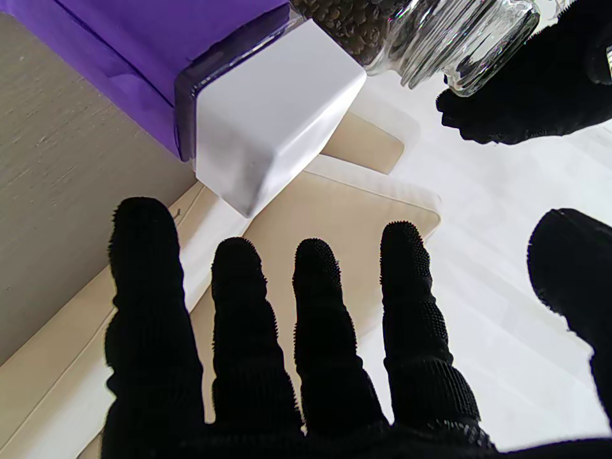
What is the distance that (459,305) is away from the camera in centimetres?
44.3

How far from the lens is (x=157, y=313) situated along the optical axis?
8.3cm

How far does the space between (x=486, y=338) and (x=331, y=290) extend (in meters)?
0.401

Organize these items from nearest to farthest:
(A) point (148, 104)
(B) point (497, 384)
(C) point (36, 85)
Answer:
1. (A) point (148, 104)
2. (C) point (36, 85)
3. (B) point (497, 384)

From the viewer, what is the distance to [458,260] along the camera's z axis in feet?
1.517

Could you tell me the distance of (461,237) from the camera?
18.60 inches

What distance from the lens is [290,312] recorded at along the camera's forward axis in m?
0.430

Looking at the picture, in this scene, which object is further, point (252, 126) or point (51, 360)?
point (51, 360)

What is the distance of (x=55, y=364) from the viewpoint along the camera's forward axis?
1.385ft

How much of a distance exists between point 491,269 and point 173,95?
0.468 meters

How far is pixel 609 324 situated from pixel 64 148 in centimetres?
28.8

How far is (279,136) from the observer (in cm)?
10.8

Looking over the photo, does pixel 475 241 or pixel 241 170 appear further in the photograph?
pixel 475 241

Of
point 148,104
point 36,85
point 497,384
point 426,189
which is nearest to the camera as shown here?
point 148,104

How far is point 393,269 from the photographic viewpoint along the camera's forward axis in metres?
0.113

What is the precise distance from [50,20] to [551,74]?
231mm

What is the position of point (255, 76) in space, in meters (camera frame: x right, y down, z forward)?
(-0.016, -0.049, 0.111)

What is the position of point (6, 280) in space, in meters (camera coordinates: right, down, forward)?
(-0.246, 0.042, 0.294)

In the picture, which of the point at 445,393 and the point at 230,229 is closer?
the point at 445,393

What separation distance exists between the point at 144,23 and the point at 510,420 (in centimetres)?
51.3

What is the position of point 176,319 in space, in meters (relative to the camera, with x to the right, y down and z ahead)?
(-0.031, 0.022, 0.085)

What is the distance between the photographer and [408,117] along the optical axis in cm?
52.2

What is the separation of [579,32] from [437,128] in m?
0.350
